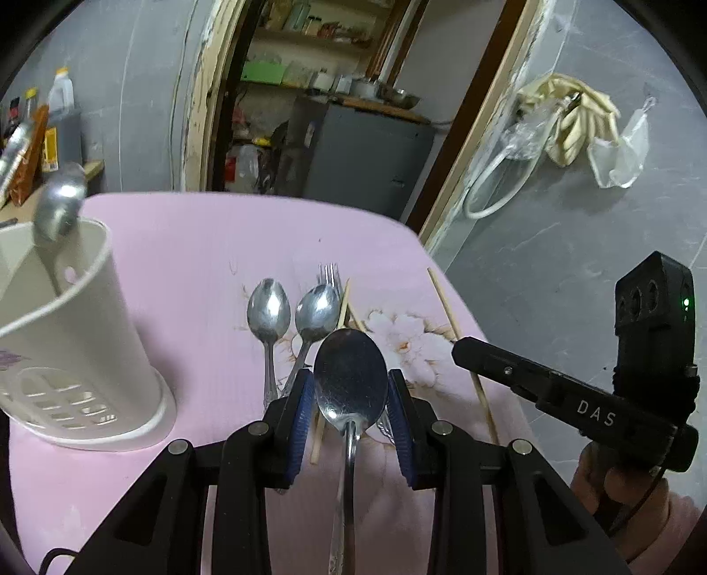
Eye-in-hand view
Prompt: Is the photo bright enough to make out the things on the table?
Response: Yes, the light is soft and even, and the things on the table are easy to make out.

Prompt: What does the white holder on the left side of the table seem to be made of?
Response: White plastic

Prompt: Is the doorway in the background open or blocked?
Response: The doorway is open, and shelves and a grey cabinet can be seen through it.

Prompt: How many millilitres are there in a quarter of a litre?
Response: There are 250 millilitres in a quarter of a litre.

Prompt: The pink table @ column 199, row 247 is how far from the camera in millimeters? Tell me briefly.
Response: Roughly 241mm from the viewpoint.

